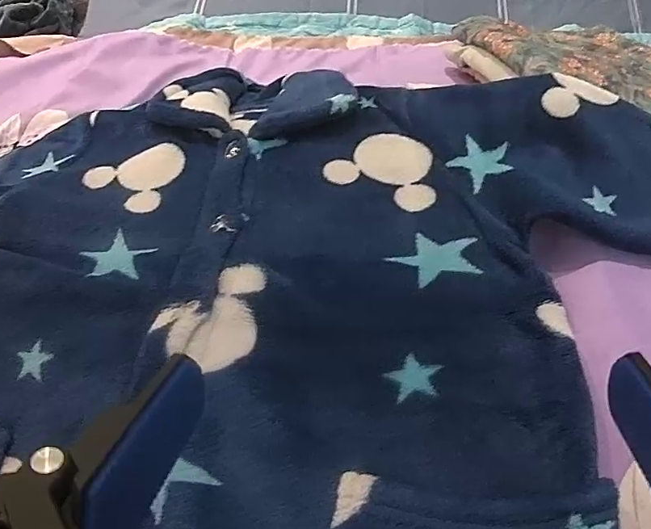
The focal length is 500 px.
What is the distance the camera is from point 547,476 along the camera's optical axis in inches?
7.02

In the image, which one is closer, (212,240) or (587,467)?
(587,467)

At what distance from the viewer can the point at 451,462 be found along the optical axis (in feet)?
0.63

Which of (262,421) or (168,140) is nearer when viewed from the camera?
(262,421)

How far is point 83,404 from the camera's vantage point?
0.23 metres

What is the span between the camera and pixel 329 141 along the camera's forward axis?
0.40m

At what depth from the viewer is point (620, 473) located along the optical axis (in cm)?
18.3

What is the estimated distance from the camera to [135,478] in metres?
0.09

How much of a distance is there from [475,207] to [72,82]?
628 millimetres

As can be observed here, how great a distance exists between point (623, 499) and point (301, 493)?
0.461 ft

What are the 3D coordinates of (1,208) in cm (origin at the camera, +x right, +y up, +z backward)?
(-25.4, 3.6, -32.6)

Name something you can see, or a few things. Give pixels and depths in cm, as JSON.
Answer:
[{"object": "folded floral garment", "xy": [606, 65], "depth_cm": 41.2}]

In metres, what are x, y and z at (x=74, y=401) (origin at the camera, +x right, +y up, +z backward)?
(-0.131, -0.072, -0.228)

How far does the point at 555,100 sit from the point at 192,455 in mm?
348

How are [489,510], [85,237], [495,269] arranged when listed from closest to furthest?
[489,510]
[495,269]
[85,237]

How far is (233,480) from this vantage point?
0.20 m

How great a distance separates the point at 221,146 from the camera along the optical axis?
39.4 cm

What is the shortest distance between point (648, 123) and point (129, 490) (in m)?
0.41
